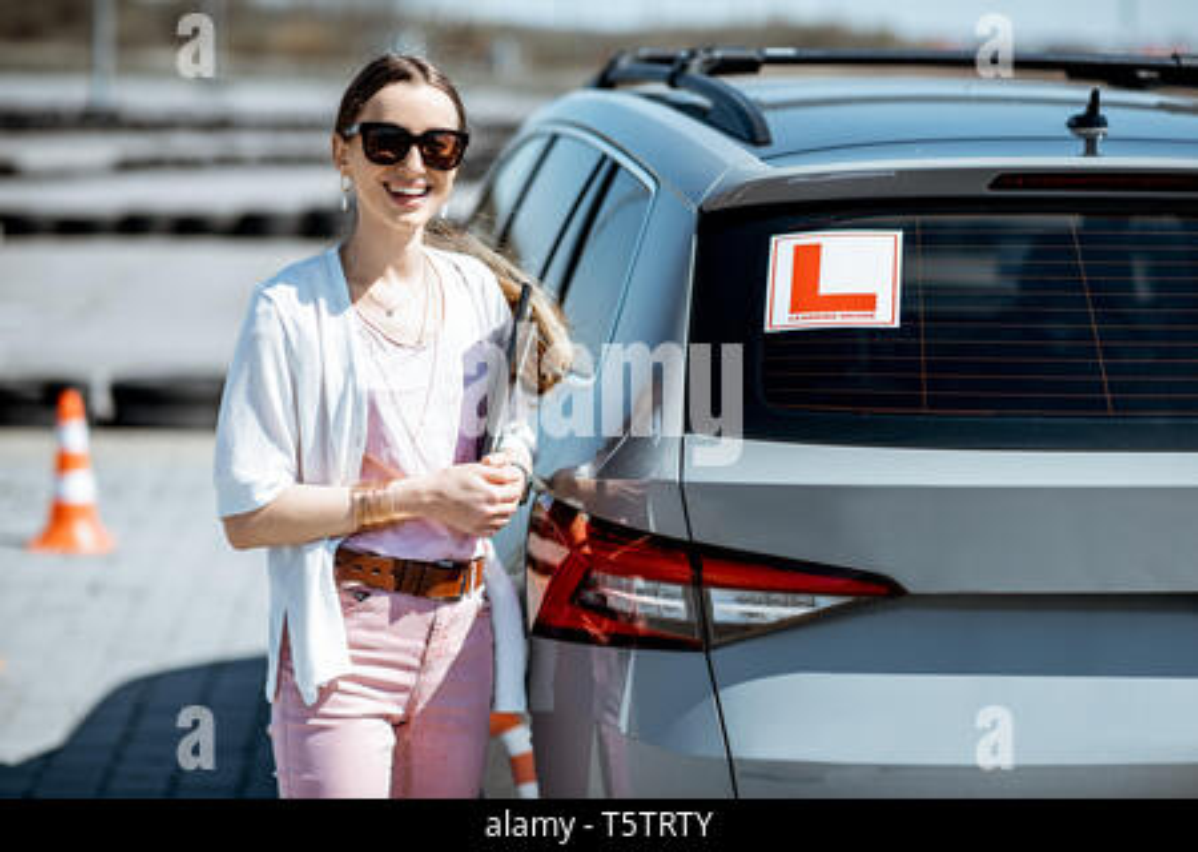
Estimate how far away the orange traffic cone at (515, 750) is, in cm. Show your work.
Edge pixels: (507, 712), (521, 798)
Physical span ~ 15.2 cm
Span in pixels = sqrt((521 - 507)**2 + (798 - 712)**2) = 87 px
Focal length ~ 1600 px
Distance from the camera = focal length * physical span / span in pixels = 1600 * 15.2 / 87 = 279.5 cm
